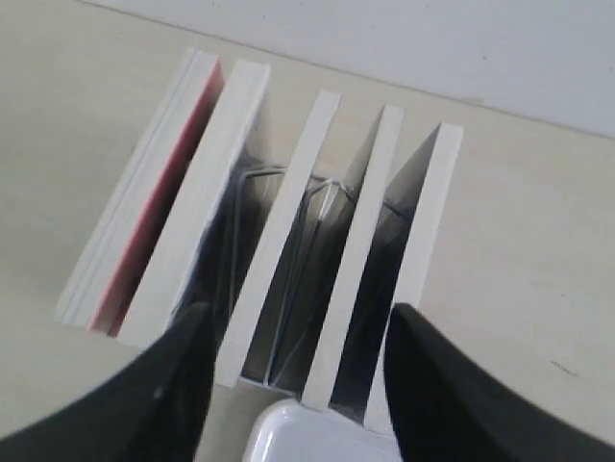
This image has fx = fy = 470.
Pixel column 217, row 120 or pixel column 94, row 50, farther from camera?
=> Pixel column 94, row 50
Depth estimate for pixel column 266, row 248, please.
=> Approximately 20.8 cm
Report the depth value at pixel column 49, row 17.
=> Approximately 51.3 cm
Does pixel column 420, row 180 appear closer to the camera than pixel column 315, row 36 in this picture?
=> Yep
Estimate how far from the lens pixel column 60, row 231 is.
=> Approximately 42.7 cm
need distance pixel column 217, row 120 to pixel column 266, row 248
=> Approximately 6.9 cm
